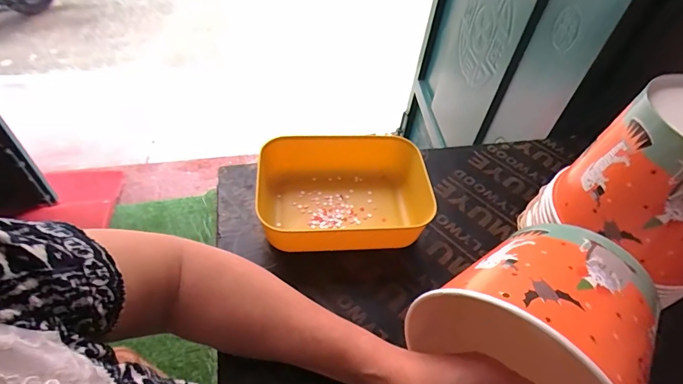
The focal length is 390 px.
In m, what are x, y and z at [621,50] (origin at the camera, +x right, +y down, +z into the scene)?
(0.373, -0.188, 0.517)

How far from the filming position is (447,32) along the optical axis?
114.2 centimetres

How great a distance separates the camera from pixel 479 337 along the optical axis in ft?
1.03

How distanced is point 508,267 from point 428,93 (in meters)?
1.08

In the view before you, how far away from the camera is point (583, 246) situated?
0.30 meters

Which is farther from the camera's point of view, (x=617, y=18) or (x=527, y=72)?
(x=527, y=72)

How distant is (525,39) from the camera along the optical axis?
73.0 cm

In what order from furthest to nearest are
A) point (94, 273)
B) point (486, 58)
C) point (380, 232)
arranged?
1. point (486, 58)
2. point (380, 232)
3. point (94, 273)

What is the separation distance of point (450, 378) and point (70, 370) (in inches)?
9.47

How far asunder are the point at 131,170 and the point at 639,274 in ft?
5.66

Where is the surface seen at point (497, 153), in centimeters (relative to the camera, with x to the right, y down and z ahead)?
(23.0, -5.7, 57.4)

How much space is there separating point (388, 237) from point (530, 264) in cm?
15.5

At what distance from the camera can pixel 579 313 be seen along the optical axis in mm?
247

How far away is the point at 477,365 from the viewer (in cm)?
28.9

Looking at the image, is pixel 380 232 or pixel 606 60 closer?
pixel 380 232

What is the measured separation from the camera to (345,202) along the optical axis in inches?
18.98

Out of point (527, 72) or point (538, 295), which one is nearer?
point (538, 295)

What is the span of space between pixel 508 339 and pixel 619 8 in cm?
44.9

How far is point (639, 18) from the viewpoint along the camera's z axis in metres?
0.49

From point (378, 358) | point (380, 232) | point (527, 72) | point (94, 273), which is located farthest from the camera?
point (527, 72)

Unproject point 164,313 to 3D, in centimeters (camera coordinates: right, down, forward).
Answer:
(-14.8, 10.1, 32.3)

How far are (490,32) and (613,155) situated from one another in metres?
0.60

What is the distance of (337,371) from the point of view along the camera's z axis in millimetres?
308
